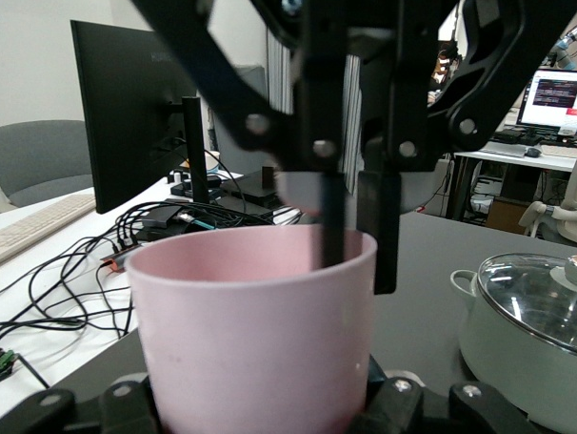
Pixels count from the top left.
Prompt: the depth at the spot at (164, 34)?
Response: 0.104 m

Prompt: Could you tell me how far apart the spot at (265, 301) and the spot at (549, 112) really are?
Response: 2.589 m

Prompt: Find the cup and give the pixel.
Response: (256, 336)

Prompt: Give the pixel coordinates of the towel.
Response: No towel in this image

